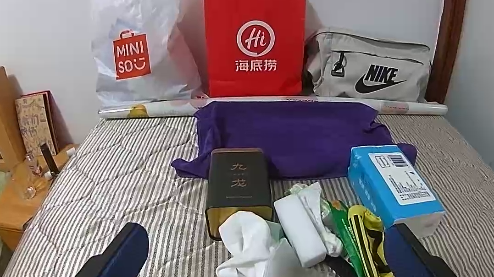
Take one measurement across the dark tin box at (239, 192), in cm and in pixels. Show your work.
True span ~ 7.8 cm
Edge pixels: (206, 196), (270, 190)
Span in the image = sqrt((270 - 206)**2 + (196 - 190)**2) = 64 px
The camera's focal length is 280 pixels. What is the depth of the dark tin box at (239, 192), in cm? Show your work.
Depth = focal length * true span / span in the image = 280 * 7.8 / 64 = 34.1 cm
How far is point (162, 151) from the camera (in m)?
0.503
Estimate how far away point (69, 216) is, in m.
0.347
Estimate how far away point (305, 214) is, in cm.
31.0
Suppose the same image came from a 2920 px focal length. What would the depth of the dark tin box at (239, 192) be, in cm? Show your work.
Depth = focal length * true span / span in the image = 2920 * 7.8 / 64 = 355.9 cm
